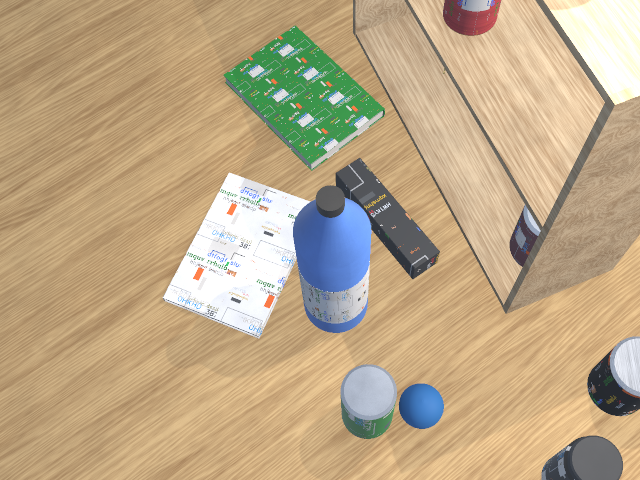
distance camera to the can located at <368, 401>: 36.5 inches
distance camera to the surface at <608, 462>: 34.2 inches
distance camera to the bottle located at <333, 260>: 34.4 inches
